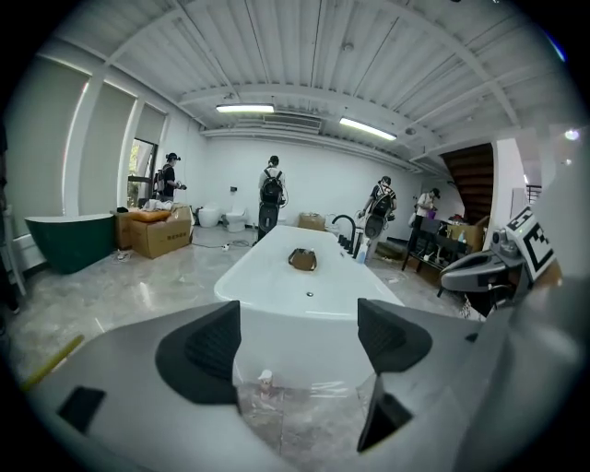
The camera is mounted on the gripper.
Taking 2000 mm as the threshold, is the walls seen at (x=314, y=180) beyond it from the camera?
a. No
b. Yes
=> b
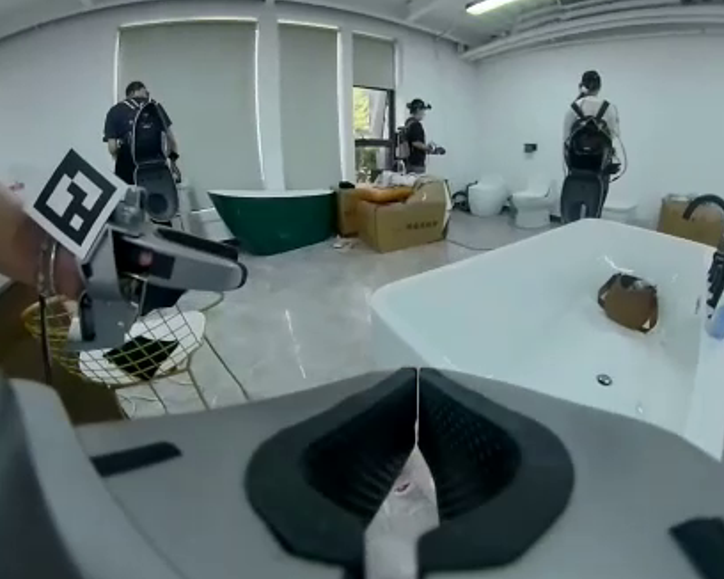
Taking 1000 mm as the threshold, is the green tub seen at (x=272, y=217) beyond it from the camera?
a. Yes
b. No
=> a
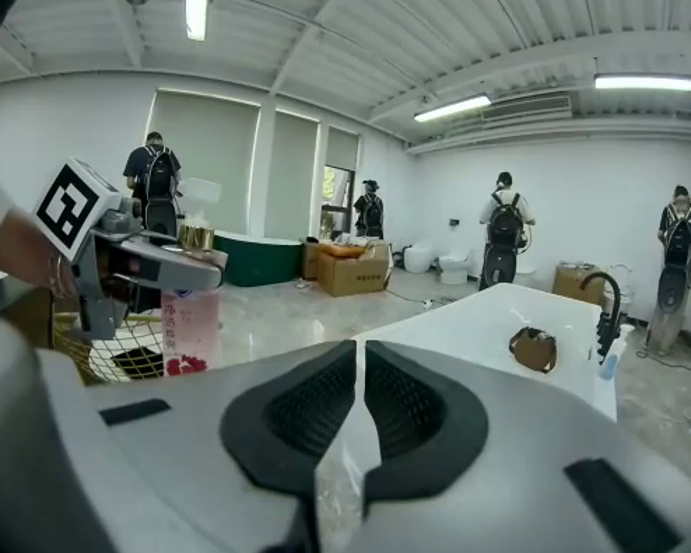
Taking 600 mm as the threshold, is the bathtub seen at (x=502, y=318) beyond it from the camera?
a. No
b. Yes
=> b
